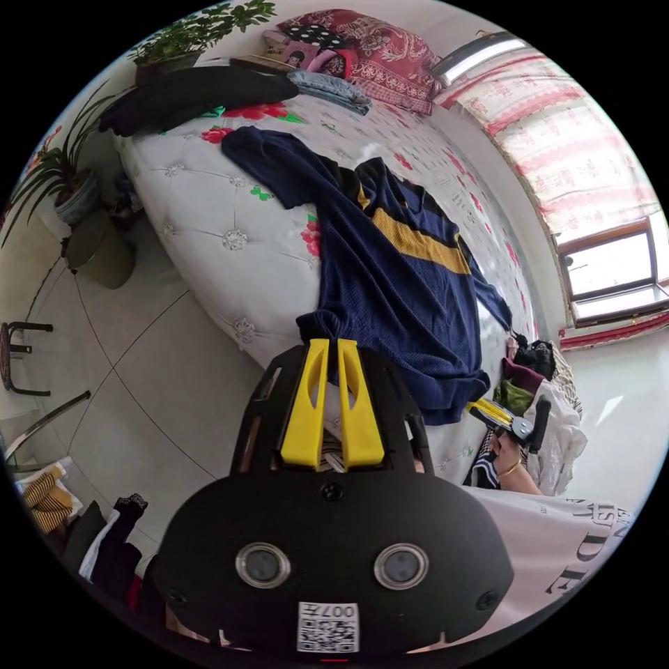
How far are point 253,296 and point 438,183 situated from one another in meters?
0.882

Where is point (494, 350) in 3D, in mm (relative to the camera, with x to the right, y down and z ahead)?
(572, 42, 575)

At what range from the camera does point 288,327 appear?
25.1cm

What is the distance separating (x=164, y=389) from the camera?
0.743m

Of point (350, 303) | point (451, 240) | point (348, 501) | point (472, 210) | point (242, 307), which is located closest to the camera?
point (348, 501)

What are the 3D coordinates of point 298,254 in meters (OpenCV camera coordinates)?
(-0.056, -0.125, 0.268)

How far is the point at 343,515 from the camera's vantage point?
0.133 feet

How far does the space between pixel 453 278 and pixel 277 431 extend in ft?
1.855

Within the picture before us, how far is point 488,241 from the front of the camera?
771 mm

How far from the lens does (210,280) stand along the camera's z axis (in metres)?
0.220

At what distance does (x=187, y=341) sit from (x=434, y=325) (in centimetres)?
108.4

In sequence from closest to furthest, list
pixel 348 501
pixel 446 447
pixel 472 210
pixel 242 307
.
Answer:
pixel 348 501, pixel 242 307, pixel 446 447, pixel 472 210

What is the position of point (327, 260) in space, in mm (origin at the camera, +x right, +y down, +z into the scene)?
(-15, -120, 282)

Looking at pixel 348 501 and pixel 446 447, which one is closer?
pixel 348 501

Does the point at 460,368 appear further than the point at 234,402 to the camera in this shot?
No

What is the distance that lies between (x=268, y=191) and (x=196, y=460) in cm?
119.3

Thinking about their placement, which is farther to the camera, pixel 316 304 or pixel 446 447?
pixel 446 447

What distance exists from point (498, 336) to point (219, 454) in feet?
4.665

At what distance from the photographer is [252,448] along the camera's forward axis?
0.061 m

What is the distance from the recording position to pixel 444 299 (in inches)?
16.50

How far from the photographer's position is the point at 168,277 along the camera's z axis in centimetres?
80.9

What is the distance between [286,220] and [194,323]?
0.907 meters

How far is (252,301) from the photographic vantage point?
23.5 centimetres
